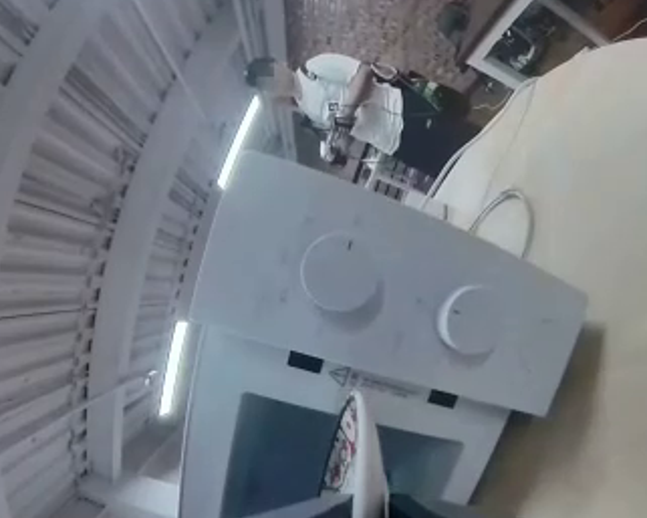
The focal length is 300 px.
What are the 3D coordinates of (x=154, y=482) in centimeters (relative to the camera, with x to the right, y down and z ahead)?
(-190.8, 217.5, 250.4)

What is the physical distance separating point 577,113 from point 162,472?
4.271 m

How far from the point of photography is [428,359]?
151 millimetres

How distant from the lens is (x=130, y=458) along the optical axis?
2.888 m

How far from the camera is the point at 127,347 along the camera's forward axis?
2557mm

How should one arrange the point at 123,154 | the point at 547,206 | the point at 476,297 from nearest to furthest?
the point at 476,297, the point at 547,206, the point at 123,154

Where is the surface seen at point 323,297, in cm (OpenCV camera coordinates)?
(0.0, 1.8, 15.0)

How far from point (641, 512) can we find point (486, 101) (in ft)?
10.804

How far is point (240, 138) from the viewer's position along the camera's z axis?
3.387 meters

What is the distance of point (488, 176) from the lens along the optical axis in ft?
1.454

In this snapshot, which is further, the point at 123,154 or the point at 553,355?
the point at 123,154

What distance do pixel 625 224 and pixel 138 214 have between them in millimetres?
3059

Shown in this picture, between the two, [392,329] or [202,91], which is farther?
[202,91]

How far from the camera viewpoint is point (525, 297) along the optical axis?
0.151 m

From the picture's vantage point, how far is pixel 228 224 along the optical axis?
154 mm

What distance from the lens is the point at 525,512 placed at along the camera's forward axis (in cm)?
14.1

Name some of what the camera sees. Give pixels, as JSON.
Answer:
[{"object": "plate", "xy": [355, 488]}]

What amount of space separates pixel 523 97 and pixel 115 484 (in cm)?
389.9
